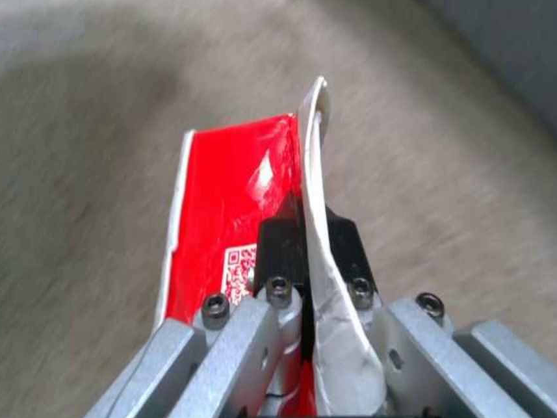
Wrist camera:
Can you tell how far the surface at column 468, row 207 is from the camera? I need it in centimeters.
27 centimeters
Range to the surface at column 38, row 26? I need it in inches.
13 inches
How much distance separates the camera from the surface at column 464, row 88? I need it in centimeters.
36 centimeters
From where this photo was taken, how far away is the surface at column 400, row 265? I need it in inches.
9 inches
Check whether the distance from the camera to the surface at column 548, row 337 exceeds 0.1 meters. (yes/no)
yes
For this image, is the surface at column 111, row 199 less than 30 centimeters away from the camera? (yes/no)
yes
